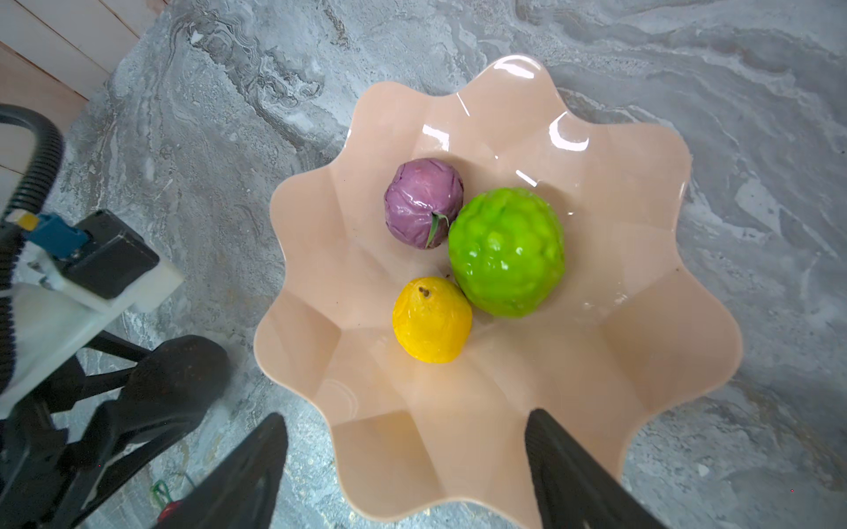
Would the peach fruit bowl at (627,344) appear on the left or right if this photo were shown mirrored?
left
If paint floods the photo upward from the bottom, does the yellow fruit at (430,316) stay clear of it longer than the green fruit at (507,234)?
no
